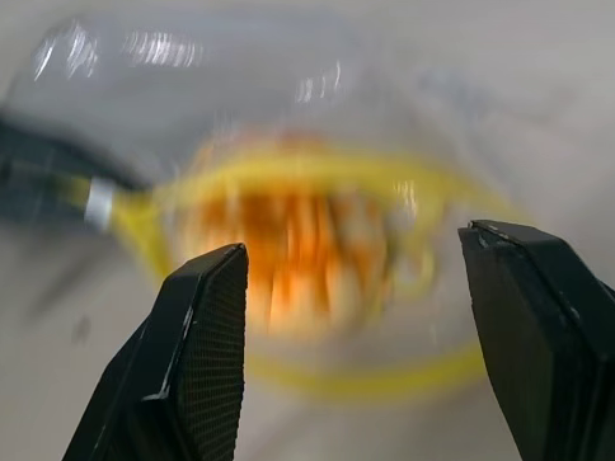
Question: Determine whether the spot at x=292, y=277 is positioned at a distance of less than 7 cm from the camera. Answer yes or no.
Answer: no

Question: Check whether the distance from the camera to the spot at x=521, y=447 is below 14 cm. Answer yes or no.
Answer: yes

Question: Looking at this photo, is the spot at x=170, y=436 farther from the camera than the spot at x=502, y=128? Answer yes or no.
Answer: no

